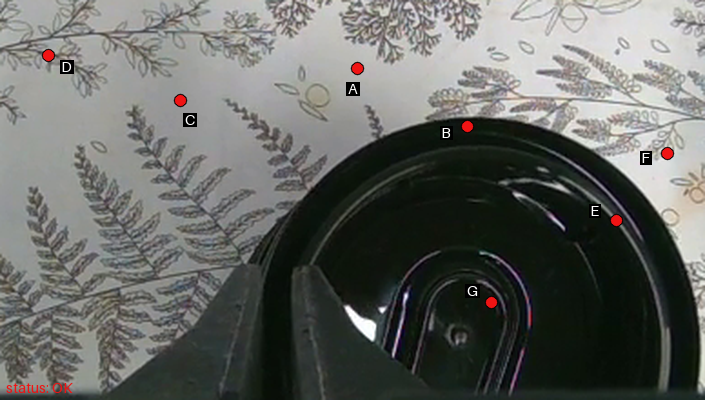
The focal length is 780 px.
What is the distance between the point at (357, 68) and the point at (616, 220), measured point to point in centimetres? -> 10.8 cm
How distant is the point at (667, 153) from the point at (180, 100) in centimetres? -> 15.9 cm
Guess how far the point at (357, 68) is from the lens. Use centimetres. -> 24.6 cm
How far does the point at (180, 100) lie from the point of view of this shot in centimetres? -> 23.3 cm
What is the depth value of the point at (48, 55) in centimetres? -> 22.7 cm
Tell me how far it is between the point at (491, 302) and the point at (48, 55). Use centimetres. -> 14.9 cm
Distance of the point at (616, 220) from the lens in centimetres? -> 16.2 cm
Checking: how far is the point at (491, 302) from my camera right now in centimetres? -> 16.6 cm
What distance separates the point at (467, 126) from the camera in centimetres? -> 15.6 cm
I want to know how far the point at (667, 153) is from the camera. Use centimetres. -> 26.3 cm
